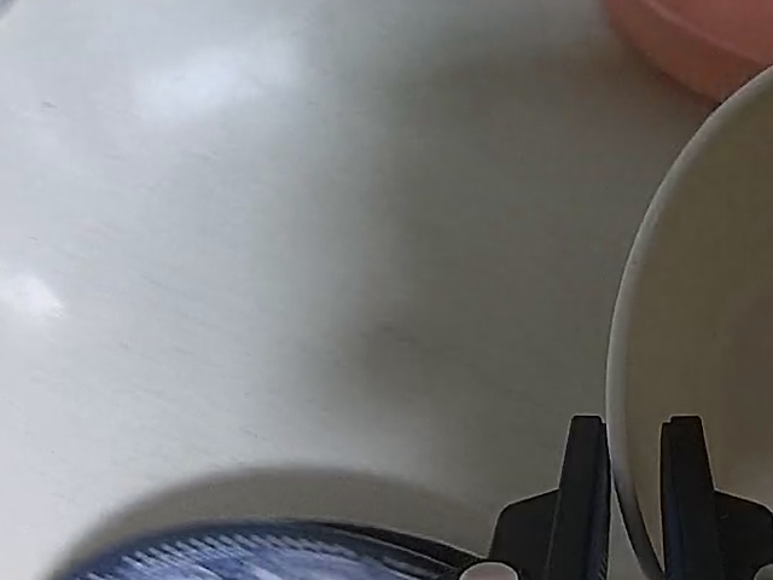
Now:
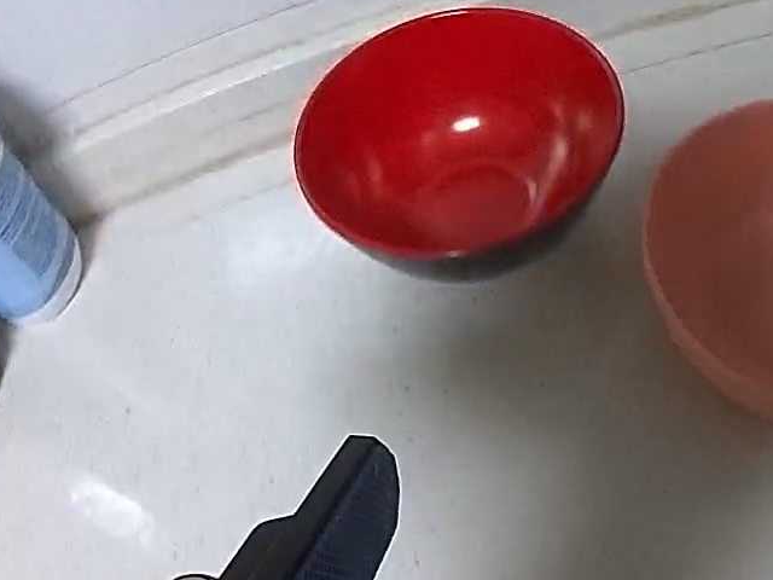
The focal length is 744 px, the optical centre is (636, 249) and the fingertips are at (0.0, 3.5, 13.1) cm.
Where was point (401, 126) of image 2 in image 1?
out of view
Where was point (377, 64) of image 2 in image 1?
out of view
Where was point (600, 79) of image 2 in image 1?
out of view
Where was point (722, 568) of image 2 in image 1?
[653, 238]
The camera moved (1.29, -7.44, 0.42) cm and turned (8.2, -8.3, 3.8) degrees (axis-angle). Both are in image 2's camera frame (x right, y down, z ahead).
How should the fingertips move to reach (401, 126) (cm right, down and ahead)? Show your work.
In image 1: out of view, so can't triangulate
Estimated depth: about 28.8 cm
Right of the camera: about -9.5 cm
Down from the camera: about -5.0 cm
From the fingertips = (right, down, depth) - fingertips = (-9.5, -5.0, 28.8) - (0.0, 3.5, 13.1) = (-9.5, -8.5, 15.7) cm
Is that point where the fingertips would close? no
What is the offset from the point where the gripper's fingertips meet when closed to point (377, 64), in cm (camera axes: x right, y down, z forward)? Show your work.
In image 1: out of view, so can't triangulate
Estimated depth: about 27.5 cm
Right of the camera: about -10.2 cm
Down from the camera: about -7.3 cm
From the fingertips = (right, down, depth) - fingertips = (-10.2, -7.3, 27.5) - (0.0, 3.5, 13.1) = (-10.2, -10.8, 14.4) cm
Is that point where the fingertips would close? no
